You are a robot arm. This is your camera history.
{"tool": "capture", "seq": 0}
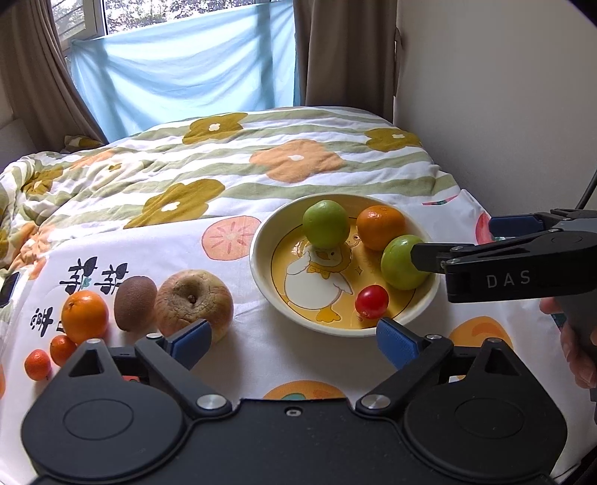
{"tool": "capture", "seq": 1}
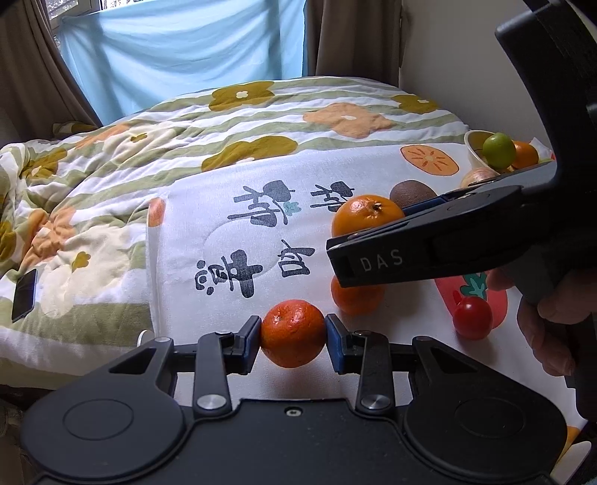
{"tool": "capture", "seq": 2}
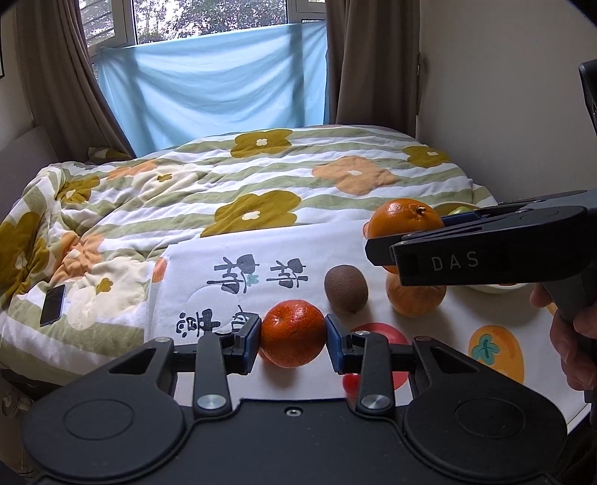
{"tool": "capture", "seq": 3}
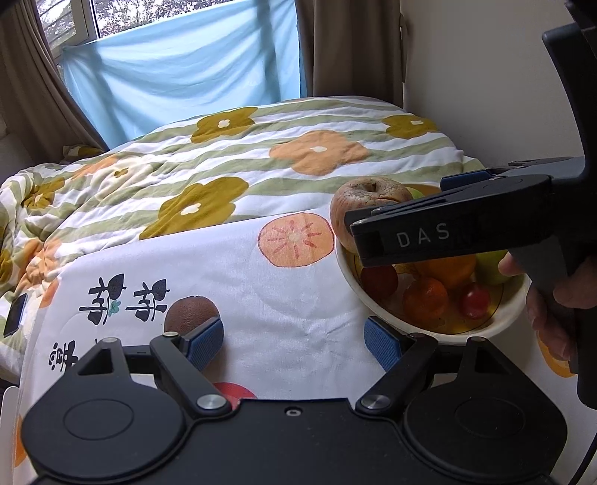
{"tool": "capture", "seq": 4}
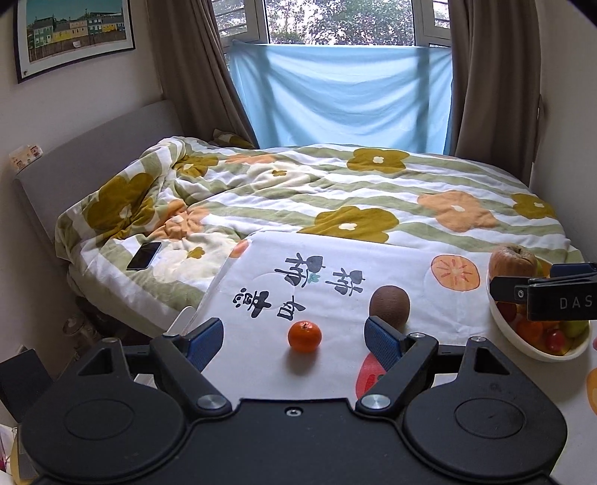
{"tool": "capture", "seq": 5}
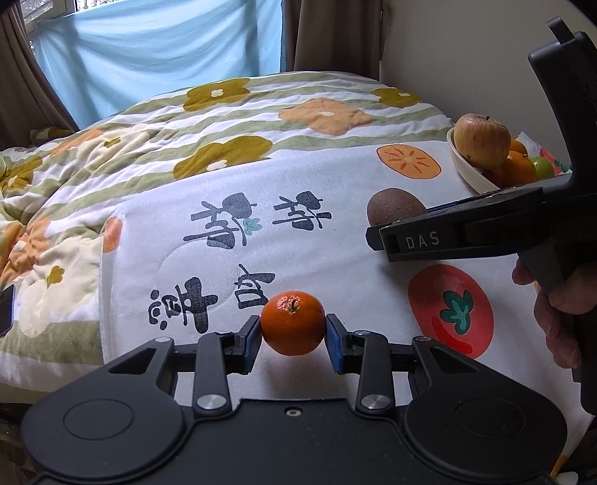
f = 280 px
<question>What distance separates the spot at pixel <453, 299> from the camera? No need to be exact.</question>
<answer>roughly 19 cm</answer>
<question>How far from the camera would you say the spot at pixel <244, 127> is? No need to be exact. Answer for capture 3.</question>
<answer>roughly 94 cm</answer>
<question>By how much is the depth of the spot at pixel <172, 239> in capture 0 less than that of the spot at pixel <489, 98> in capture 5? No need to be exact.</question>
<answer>38 cm</answer>
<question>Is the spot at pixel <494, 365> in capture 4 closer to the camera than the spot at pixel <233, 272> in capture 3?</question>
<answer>yes</answer>
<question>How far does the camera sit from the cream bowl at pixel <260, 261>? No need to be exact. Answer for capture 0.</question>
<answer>roughly 28 cm</answer>
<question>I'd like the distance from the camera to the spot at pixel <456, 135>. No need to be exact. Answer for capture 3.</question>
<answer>roughly 92 cm</answer>
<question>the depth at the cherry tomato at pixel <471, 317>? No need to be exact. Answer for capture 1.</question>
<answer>roughly 16 cm</answer>
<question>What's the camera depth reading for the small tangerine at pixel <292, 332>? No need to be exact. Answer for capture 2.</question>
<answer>roughly 13 cm</answer>
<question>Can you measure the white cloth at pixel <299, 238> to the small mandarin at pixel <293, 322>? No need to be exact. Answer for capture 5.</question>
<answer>roughly 11 cm</answer>
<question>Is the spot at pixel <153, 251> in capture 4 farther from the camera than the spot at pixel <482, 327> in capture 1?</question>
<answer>yes</answer>
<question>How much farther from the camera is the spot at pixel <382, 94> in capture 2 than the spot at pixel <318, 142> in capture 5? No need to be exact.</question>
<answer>65 cm</answer>
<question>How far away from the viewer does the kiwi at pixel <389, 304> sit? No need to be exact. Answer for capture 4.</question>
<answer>roughly 30 cm</answer>
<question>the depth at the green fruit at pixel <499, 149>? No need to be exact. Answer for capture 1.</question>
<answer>roughly 29 cm</answer>
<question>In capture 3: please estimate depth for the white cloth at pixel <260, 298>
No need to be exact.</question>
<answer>roughly 25 cm</answer>
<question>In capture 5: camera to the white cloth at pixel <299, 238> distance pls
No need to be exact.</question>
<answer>roughly 23 cm</answer>
